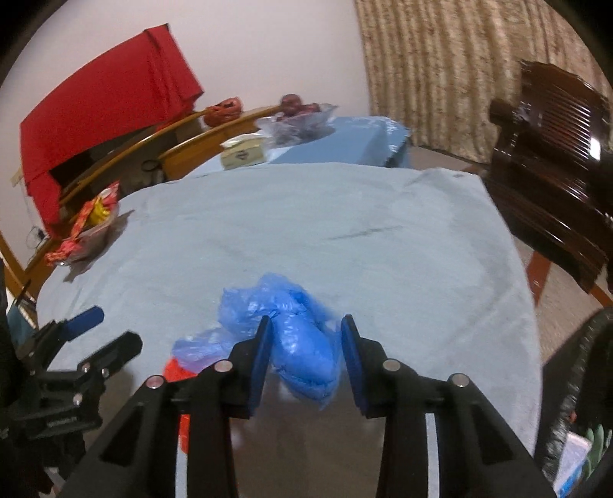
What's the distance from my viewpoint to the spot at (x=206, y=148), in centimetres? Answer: 109.9
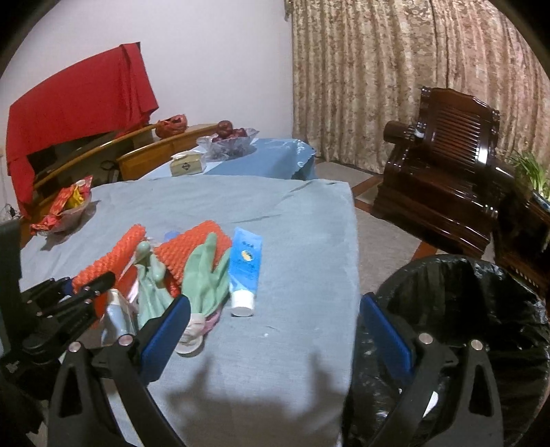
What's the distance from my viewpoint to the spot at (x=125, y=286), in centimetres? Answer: 22.2
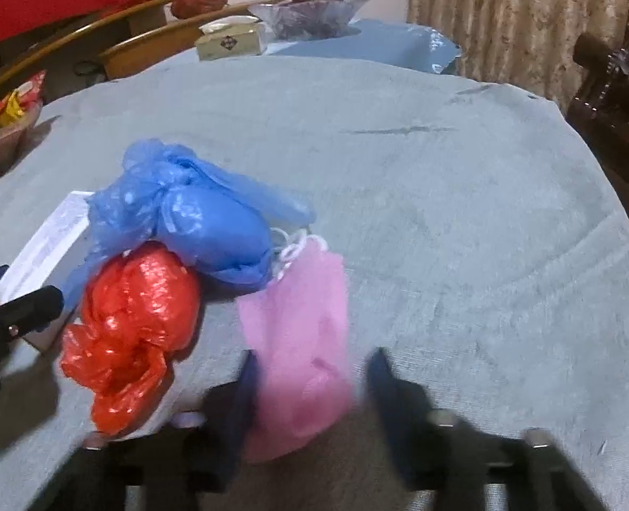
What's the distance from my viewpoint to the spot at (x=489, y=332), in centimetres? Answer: 12.5
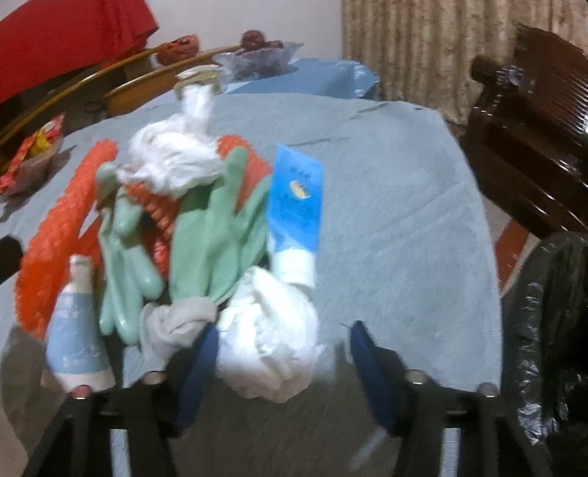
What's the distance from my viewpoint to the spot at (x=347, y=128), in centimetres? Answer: 32.4
